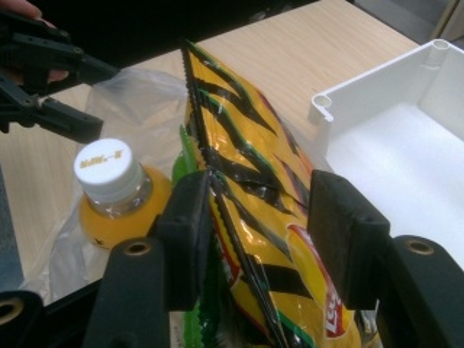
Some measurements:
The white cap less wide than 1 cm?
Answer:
No
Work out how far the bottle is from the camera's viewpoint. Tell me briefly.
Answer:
16.0 cm.
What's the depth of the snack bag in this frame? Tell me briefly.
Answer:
Looks like 9.9 cm.
